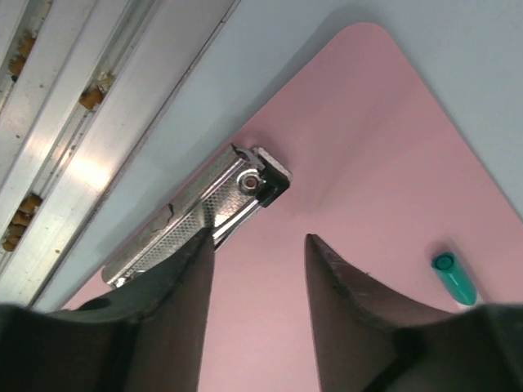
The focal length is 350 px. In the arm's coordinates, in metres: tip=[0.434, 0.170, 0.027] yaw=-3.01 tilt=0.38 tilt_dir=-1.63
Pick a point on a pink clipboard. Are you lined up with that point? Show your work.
Pink clipboard: at (394, 193)
Spot straight below the gripper: (256, 222)
Gap right in the image ≈ 0.063 m
Gap up in the image ≈ 0.013 m
Image right, in the arm's axes = (cos(yaw), sin(yaw)) = (cos(-3.01), sin(-3.01)) = (-0.991, -0.131)
Image up, in the arm's axes = (-sin(yaw), cos(yaw)) = (0.131, -0.991)
Move = gap right * image right + gap up * image up = 0.063 * (-0.991, -0.131) + 0.013 * (0.131, -0.991) = (-0.061, -0.021) m
Target = tip + move = (0.434, 0.170) + (-0.061, -0.021) = (0.373, 0.149) m
Length of the move = sqrt((-0.061)^2 + (-0.021)^2) = 0.065 m
Lined up (within 0.02 m)? 0.065 >= 0.02, so no
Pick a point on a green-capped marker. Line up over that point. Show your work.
Green-capped marker: at (452, 273)
Spot straight below the gripper: (256, 222)
Gap right in the image ≈ 0.097 m
Gap up in the image ≈ -0.030 m
Image right, in the arm's axes = (cos(yaw), sin(yaw)) = (cos(-3.01), sin(-3.01)) = (-0.991, -0.131)
Image up, in the arm's axes = (-sin(yaw), cos(yaw)) = (0.131, -0.991)
Move = gap right * image right + gap up * image up = 0.097 * (-0.991, -0.131) + (-0.030) * (0.131, -0.991) = (-0.100, 0.017) m
Target = tip + move = (0.434, 0.170) + (-0.100, 0.017) = (0.334, 0.187) m
Length of the move = sqrt((-0.100)^2 + 0.017^2) = 0.101 m
Lined up to begin with (within 0.02 m)? 0.101 >= 0.02, so no
